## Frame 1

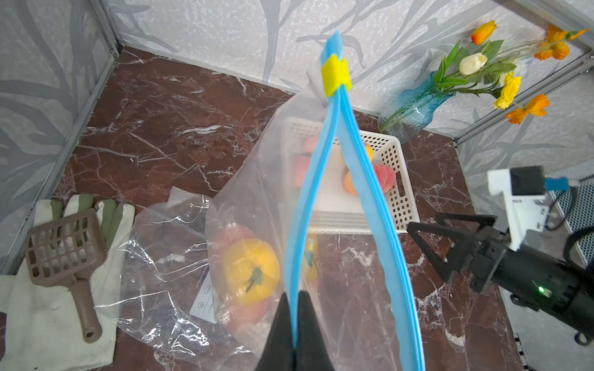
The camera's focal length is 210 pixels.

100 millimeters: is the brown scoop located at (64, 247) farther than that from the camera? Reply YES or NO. YES.
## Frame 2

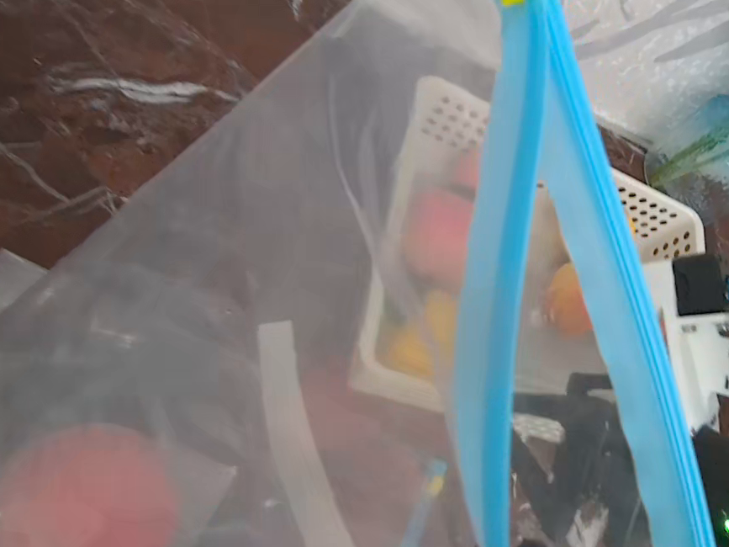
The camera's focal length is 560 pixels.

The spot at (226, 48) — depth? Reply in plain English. It's roughly 536 millimeters from the lens.
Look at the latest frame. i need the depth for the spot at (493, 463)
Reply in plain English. It's about 71 millimeters away.
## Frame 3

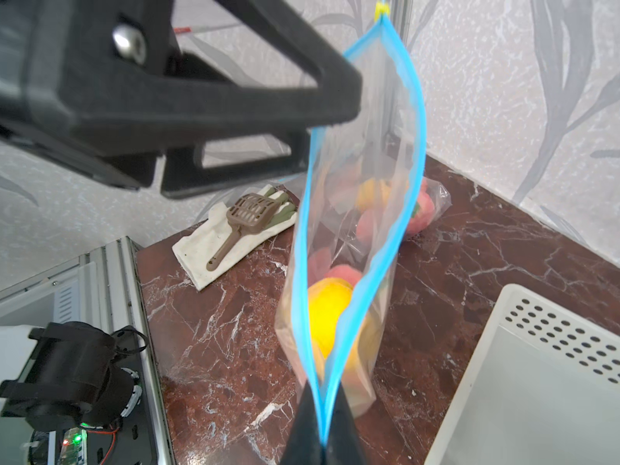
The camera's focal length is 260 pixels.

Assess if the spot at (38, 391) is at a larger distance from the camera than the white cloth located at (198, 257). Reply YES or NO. NO.
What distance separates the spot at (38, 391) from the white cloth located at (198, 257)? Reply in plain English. I get 282 millimeters.
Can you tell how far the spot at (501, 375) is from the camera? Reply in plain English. About 338 millimeters.
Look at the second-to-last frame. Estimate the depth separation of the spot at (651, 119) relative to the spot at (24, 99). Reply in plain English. 215 millimeters more distance.
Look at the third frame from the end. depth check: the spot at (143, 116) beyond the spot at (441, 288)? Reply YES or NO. NO.
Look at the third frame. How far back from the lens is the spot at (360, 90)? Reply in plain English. The depth is 92 millimeters.
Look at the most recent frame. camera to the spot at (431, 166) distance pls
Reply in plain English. About 640 millimeters from the camera.
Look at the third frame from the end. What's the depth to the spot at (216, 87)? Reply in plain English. I'd estimate 563 millimeters.
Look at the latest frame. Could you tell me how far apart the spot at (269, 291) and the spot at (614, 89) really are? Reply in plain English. I'd say 614 millimeters.
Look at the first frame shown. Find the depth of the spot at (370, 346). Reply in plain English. It's about 446 millimeters away.
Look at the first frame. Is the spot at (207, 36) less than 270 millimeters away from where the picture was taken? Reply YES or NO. NO.
